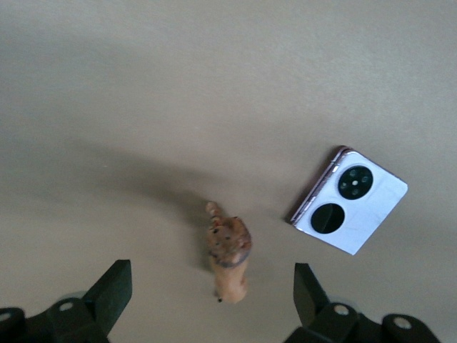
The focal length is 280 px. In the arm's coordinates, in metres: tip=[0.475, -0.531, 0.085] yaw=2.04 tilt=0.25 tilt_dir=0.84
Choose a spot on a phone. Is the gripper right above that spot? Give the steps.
Phone: at (355, 193)
Spot straight below the gripper: (212, 254)
Gap right in the picture ≈ 0.126 m
Gap up in the picture ≈ 0.018 m
Picture right, in the arm's axes = (cos(yaw), sin(yaw)) = (cos(2.04), sin(2.04)) = (-0.452, 0.892)
Picture up, in the arm's axes = (-sin(yaw), cos(yaw)) = (-0.892, -0.452)
Move = gap right * picture right + gap up * picture up = 0.126 * (-0.452, 0.892) + 0.018 * (-0.892, -0.452) = (-0.073, 0.104) m
Target = tip + move = (0.475, -0.531) + (-0.073, 0.104) = (0.402, -0.427) m
Distance to move = sqrt((-0.073)^2 + 0.104^2) = 0.127 m
Lined up (within 0.02 m)? 0.127 >= 0.02, so no
